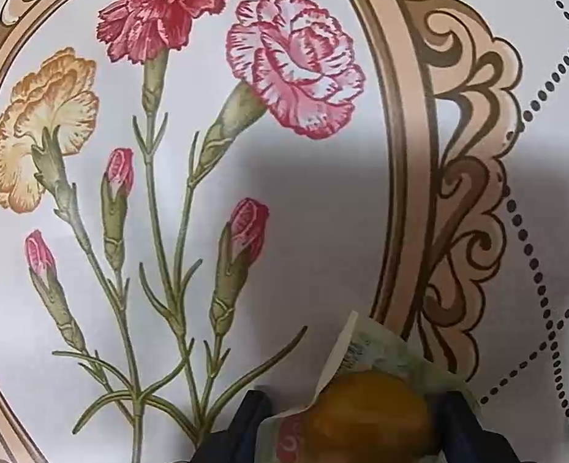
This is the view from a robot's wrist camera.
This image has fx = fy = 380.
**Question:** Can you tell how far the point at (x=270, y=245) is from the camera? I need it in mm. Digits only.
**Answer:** 106

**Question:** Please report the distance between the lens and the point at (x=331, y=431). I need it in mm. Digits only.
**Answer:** 89

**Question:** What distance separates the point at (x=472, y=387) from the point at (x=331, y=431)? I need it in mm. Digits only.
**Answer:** 52

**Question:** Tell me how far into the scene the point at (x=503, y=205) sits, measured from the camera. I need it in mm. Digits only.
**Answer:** 98

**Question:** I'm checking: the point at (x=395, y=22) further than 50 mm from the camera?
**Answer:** yes

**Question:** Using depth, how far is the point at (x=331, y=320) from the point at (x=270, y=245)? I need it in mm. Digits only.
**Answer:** 28

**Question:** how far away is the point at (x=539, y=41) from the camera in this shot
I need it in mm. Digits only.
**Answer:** 96

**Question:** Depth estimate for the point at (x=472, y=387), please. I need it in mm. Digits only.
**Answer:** 104

